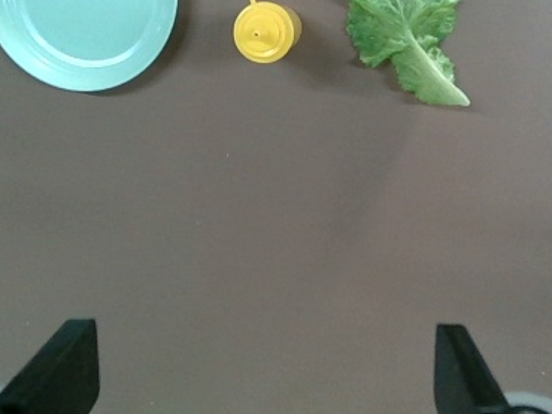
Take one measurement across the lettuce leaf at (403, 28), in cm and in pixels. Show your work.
Real size ≈ 10.6 cm
Edge pixels: (348, 34), (454, 24)
Apparent size = √((454 - 348)² + (34 - 24)²) = 106 px
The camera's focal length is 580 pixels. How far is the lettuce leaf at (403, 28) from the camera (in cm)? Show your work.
Depth = focal length × real size / apparent size = 580 × 10.6 / 106 = 58.0 cm
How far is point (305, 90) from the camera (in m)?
0.60
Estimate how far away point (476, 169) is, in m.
0.61
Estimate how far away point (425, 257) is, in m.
0.63
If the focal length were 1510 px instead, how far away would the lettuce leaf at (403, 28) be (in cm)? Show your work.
Depth = focal length × real size / apparent size = 1510 × 10.6 / 106 = 151.0 cm
